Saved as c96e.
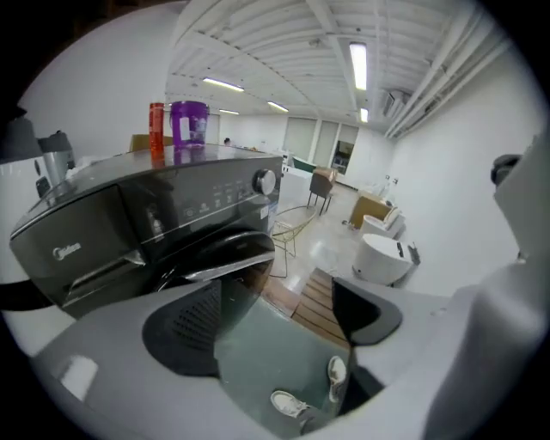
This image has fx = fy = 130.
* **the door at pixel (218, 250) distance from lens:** 0.24 meters
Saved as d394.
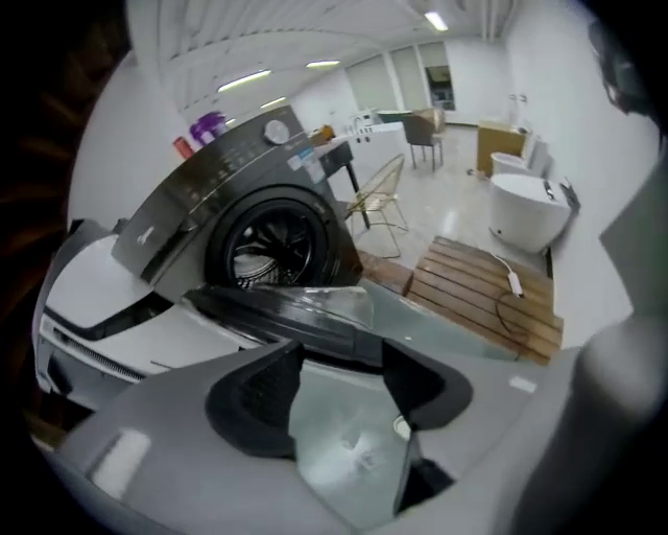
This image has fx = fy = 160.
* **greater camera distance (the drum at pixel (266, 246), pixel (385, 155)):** pixel (385, 155)
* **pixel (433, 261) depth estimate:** 0.95 meters
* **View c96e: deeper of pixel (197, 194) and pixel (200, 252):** pixel (200, 252)
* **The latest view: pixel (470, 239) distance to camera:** 1.09 meters
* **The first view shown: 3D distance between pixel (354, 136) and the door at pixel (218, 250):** 6.12 meters
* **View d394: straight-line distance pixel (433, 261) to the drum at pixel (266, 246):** 1.06 meters
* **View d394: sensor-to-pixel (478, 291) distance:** 0.71 meters
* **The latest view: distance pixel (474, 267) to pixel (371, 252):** 0.82 meters
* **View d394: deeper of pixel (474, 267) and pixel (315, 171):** pixel (474, 267)
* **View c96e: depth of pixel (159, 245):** 0.15 meters
